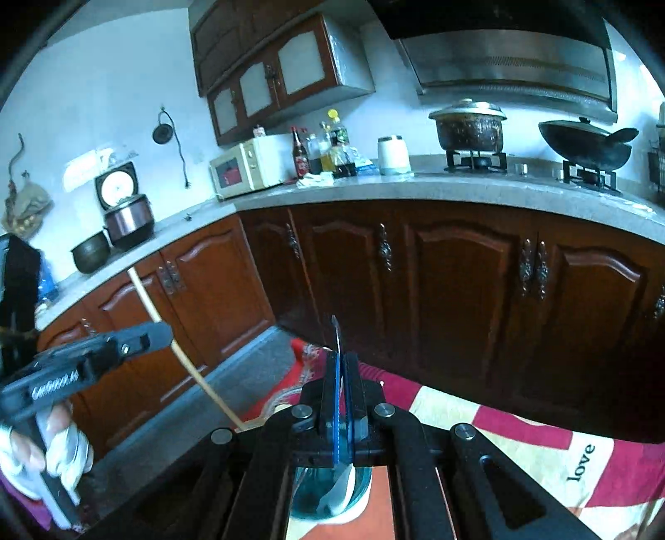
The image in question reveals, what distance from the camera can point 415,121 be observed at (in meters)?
0.912

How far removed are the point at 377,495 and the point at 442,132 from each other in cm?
87.3

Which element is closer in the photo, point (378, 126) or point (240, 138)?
point (378, 126)

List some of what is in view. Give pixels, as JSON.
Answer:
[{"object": "white spoon", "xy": [341, 489]}, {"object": "thin metal spoon", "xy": [336, 332]}]

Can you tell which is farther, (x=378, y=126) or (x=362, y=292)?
(x=378, y=126)

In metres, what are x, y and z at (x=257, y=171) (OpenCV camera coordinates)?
(-0.402, -0.640, 1.175)

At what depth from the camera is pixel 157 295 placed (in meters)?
0.909

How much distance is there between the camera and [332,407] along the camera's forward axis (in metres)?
0.081

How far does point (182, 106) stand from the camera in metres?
1.105

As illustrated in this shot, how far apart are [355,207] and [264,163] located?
2.431ft

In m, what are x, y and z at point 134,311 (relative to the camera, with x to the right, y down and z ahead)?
(-0.843, 0.067, 0.838)

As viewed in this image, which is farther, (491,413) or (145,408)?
(145,408)

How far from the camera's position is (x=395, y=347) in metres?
0.924

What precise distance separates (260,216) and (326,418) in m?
1.072

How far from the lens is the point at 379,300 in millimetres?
852

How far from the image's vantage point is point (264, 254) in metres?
1.157

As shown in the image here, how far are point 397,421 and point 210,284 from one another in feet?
3.935

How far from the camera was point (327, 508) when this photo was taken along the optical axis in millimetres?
182
